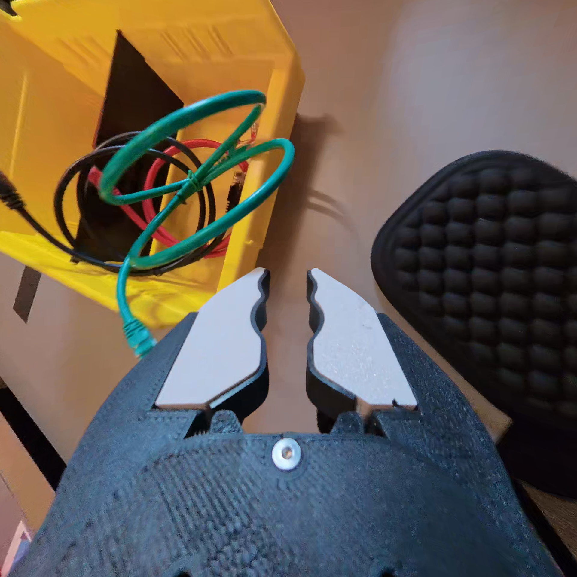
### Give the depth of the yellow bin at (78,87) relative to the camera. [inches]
11.1 inches

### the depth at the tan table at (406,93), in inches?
7.6 inches

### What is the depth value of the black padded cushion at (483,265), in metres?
0.157 metres

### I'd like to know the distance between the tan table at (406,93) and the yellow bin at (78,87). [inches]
14.1 inches

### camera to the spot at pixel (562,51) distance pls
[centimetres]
15.8 centimetres

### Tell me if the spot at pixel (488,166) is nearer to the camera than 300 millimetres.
Yes

